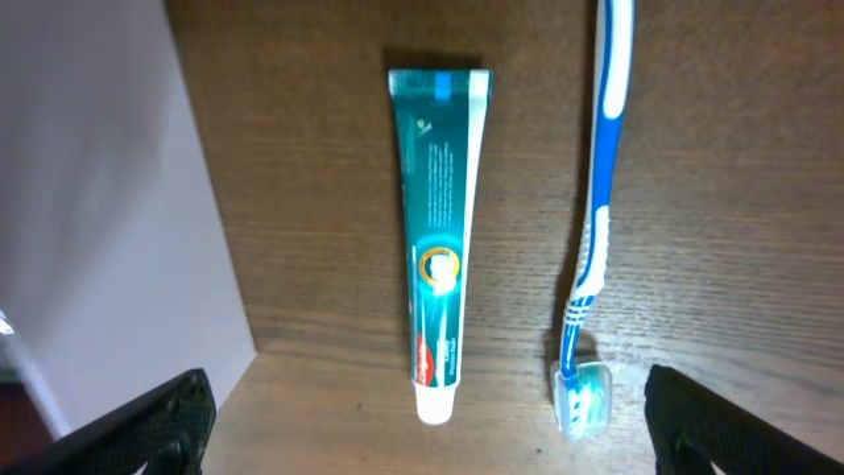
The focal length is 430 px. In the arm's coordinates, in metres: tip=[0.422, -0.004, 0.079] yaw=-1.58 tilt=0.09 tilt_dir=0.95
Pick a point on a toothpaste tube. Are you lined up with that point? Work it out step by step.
Toothpaste tube: at (441, 98)
Going straight down, the gripper lands at: (433, 259)
Error right in the image ≈ 0.001 m
Error up in the image ≈ 0.058 m
Image right, in the arm's axes = (cos(yaw), sin(yaw)) = (cos(-1.58), sin(-1.58)) = (-0.009, -1.000)
Image up, in the arm's axes = (-sin(yaw), cos(yaw)) = (1.000, -0.009)
Move = error right × image right + error up × image up = 0.001 × (-0.009, -1.000) + 0.058 × (1.000, -0.009) = (0.058, -0.002) m
New position = tip + move = (0.422, -0.004) + (0.058, -0.002) = (0.480, -0.006) m
Distance to move = √(0.058² + (-0.002)²) = 0.058 m
Lined up (within 0.02 m)? 0.058 ≥ 0.02, so no
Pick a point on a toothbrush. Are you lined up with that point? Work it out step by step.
Toothbrush: at (582, 380)
Going straight down, the gripper lands at: (433, 259)
Error right in the image ≈ 0.064 m
Error up in the image ≈ -0.055 m
Image right, in the arm's axes = (cos(yaw), sin(yaw)) = (cos(-1.58), sin(-1.58)) = (-0.009, -1.000)
Image up, in the arm's axes = (-sin(yaw), cos(yaw)) = (1.000, -0.009)
Move = error right × image right + error up × image up = 0.064 × (-0.009, -1.000) + (-0.055) × (1.000, -0.009) = (-0.056, -0.064) m
New position = tip + move = (0.422, -0.004) + (-0.056, -0.064) = (0.366, -0.068) m
Distance to move = √((-0.056)² + (-0.064)²) = 0.085 m
Lined up (within 0.02 m)? 0.085 ≥ 0.02, so no
